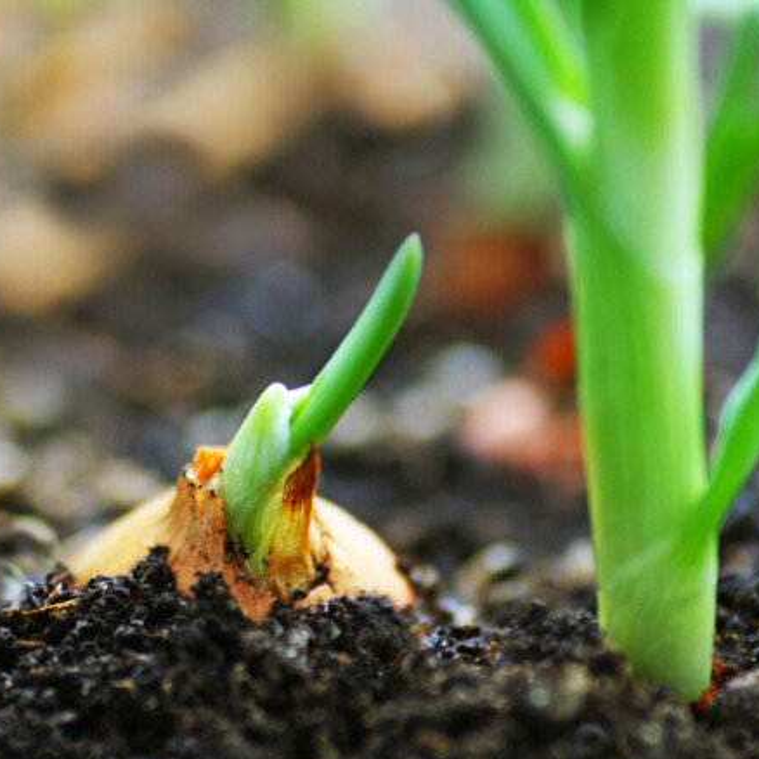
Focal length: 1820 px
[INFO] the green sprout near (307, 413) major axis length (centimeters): 3.6
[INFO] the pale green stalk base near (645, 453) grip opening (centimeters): 1.1
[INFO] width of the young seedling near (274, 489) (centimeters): 2.8
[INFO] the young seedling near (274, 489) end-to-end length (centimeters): 4.5
